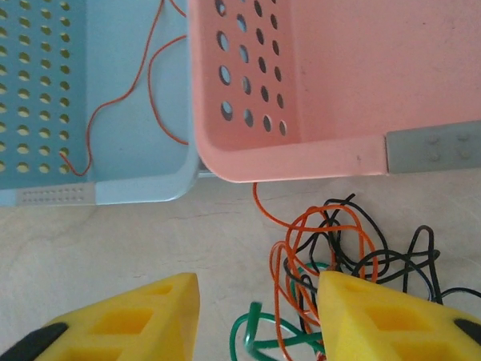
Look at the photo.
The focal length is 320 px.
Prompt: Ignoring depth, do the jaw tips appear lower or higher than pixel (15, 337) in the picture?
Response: The jaw tips are higher in the picture.

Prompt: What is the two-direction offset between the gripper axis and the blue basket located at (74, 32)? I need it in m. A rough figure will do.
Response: Move 0.17 meters left and 0.06 meters up.

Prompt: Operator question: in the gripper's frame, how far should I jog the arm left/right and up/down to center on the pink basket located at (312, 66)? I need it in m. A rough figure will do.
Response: You'd move 0.03 meters right and 0.05 meters up.

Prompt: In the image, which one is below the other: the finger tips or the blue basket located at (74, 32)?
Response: In the image, the finger tips are below the blue basket located at (74, 32).

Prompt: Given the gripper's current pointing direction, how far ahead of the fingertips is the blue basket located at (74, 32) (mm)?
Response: 245 millimeters in the pointing direction.

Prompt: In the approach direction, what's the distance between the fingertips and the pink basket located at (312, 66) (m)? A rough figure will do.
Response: Around 0.12 meters forward.

